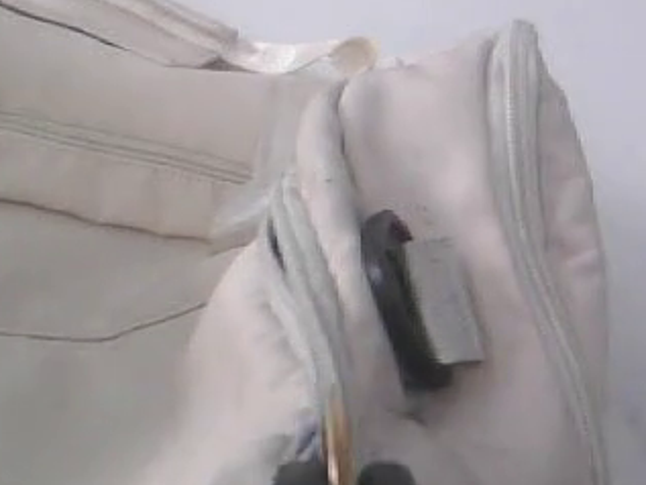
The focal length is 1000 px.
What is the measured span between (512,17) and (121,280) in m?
0.338

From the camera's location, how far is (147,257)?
412mm

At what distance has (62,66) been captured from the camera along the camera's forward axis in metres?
0.391

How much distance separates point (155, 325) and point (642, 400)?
22.5cm

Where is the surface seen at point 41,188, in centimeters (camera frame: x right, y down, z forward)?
(-11.2, -2.2, 40.4)

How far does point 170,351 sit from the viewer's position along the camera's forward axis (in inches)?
15.15

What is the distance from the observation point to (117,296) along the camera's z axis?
39.9 centimetres

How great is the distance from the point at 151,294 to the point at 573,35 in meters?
0.353

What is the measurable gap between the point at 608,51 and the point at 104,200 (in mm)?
358

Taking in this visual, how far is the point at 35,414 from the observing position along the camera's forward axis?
1.187 ft

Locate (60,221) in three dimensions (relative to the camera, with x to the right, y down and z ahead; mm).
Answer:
(-108, -9, 415)

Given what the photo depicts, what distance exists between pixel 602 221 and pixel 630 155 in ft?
0.194

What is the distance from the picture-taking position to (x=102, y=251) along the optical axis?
0.410 metres

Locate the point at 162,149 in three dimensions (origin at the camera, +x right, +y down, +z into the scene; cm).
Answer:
(-6.4, -3.7, 40.1)

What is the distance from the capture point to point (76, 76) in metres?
0.393

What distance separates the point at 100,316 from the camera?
0.392m

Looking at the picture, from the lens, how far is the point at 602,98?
59.5cm
